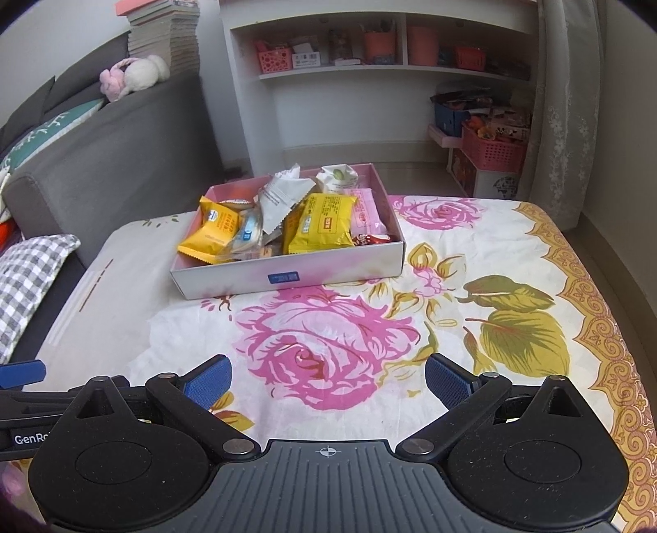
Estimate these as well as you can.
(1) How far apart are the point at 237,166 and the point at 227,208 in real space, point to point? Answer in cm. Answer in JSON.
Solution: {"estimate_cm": 92.1}
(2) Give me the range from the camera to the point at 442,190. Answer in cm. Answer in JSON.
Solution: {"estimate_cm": 105.4}
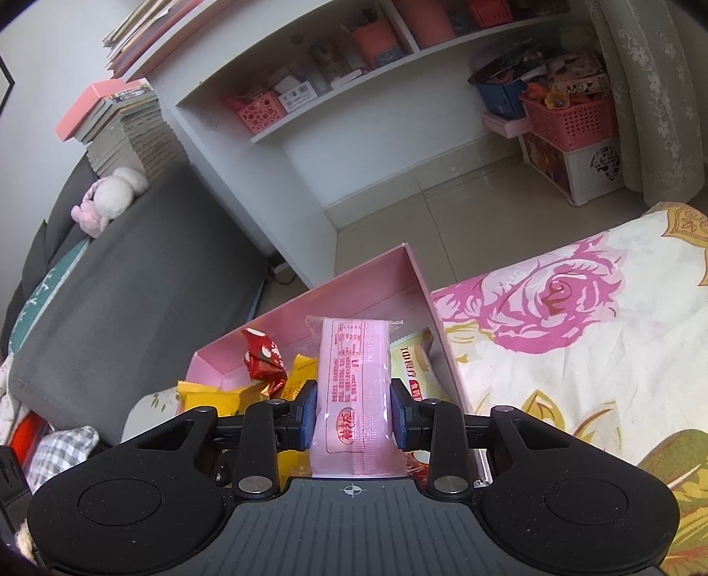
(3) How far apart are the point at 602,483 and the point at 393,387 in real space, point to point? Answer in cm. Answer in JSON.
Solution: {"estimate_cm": 8.6}
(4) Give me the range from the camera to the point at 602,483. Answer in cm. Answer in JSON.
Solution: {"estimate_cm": 4.4}
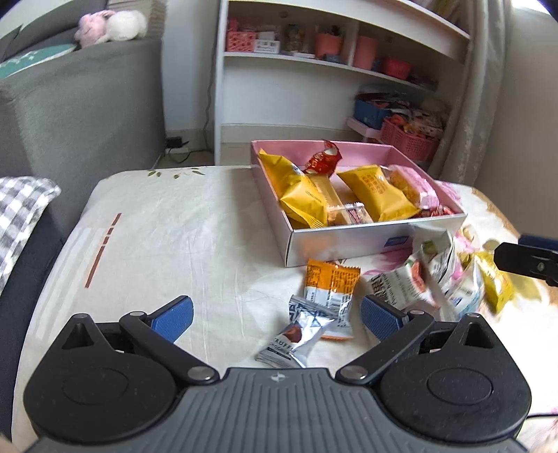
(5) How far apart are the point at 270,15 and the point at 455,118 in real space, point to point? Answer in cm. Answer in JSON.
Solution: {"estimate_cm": 81.2}
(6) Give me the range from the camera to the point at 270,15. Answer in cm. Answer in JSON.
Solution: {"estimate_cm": 75.6}
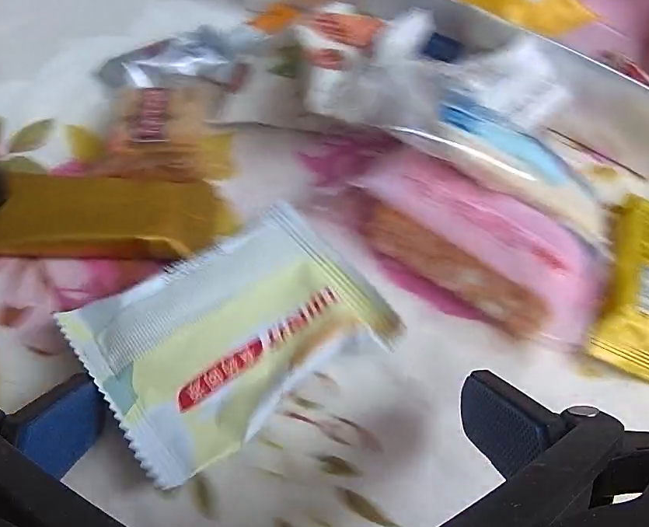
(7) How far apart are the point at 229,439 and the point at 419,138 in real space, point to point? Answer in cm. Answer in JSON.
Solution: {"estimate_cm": 11.0}
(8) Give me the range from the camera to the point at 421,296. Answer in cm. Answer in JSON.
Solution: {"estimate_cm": 19.7}
